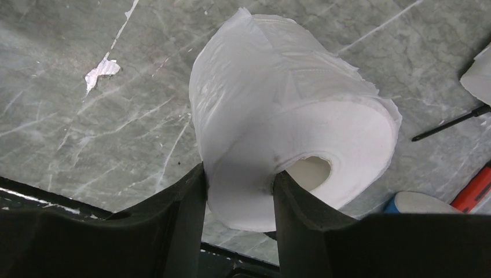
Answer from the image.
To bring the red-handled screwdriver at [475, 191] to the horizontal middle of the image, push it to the left.
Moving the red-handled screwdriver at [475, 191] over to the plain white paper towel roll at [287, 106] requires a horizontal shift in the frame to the left.
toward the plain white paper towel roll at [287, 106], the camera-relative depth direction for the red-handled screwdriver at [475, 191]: closer
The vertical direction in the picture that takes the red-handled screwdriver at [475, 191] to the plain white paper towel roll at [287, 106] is up.
